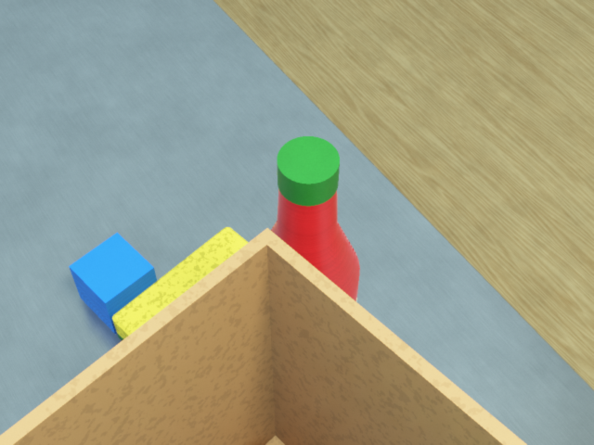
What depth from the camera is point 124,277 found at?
0.607m

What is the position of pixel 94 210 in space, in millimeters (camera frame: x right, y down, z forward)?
(-159, -9, 693)

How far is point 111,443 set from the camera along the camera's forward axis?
0.411 m

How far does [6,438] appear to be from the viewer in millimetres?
349

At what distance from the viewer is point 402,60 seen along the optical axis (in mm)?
2139

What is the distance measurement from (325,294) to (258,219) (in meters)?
0.304

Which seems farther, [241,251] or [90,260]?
[90,260]

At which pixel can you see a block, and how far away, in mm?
(111,277), 607 mm

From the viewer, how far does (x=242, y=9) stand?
2249 millimetres

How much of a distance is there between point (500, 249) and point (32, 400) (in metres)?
1.349

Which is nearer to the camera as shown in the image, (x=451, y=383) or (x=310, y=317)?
(x=451, y=383)

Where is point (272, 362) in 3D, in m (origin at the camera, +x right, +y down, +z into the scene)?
(-0.014, 0.079, 0.498)

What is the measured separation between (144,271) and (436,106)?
5.023ft

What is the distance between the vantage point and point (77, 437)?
0.383 metres

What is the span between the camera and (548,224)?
1845mm

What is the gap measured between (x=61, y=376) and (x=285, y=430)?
0.164 metres

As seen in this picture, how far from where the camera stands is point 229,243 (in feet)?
2.107
